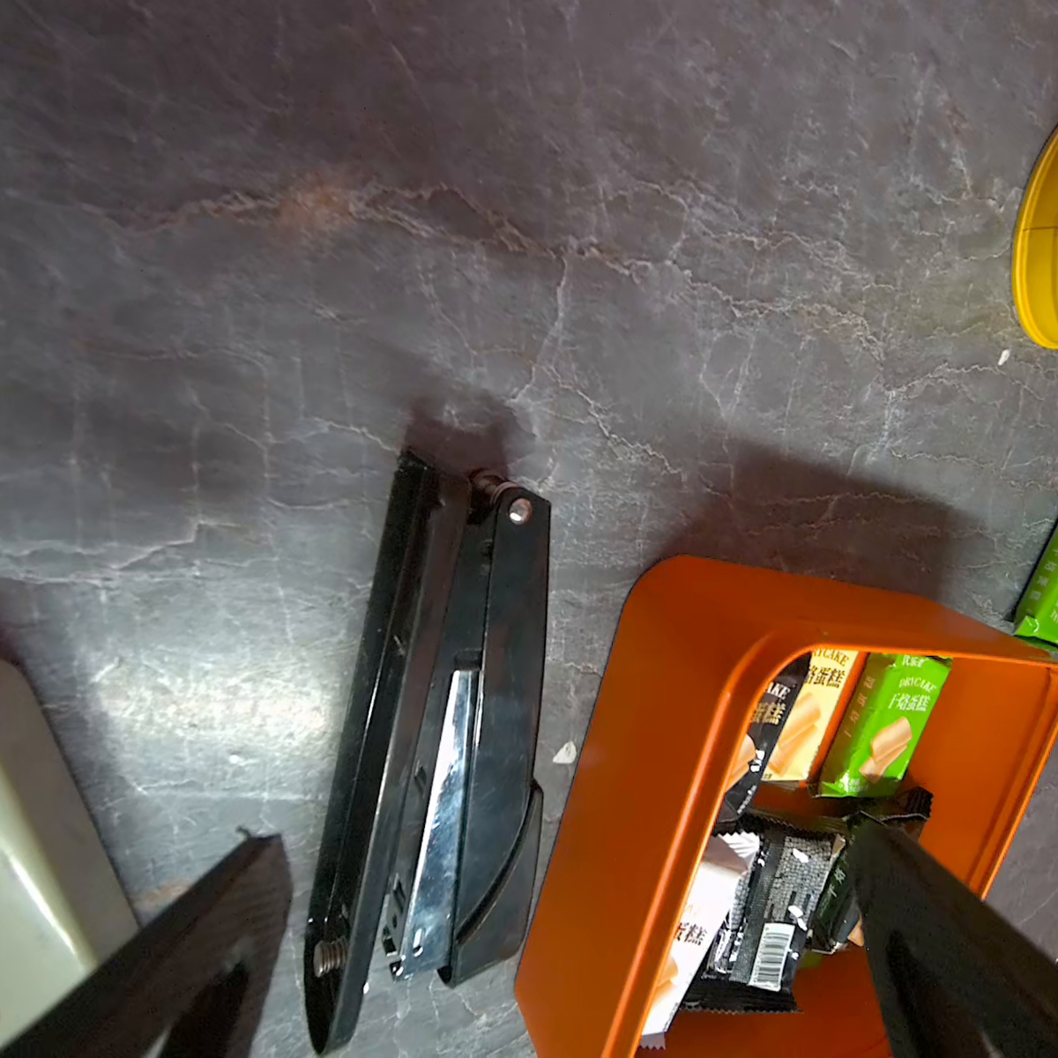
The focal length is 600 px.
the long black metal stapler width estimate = 5.5cm
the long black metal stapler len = 13.7cm
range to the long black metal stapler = 16.1cm
